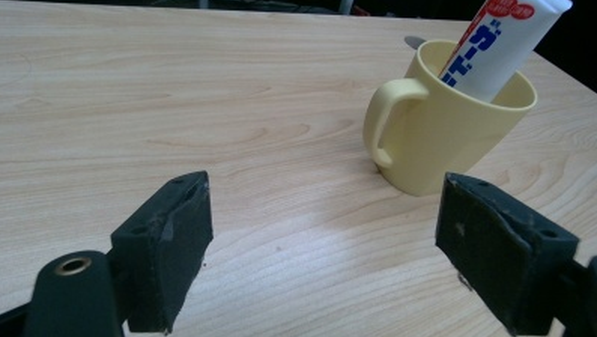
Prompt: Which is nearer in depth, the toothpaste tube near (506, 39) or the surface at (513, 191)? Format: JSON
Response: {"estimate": "toothpaste tube near (506, 39)"}

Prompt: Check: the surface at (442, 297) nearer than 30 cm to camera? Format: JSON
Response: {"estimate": true}

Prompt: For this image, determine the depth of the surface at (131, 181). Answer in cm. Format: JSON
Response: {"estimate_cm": 22.8}

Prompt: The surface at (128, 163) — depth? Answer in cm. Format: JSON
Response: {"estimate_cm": 23.7}

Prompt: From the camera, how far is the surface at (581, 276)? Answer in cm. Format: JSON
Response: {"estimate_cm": 6.3}

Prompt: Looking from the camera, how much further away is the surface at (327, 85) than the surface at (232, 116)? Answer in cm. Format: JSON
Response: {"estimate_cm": 7.0}

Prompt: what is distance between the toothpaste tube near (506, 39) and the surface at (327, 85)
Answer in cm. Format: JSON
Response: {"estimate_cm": 20.2}

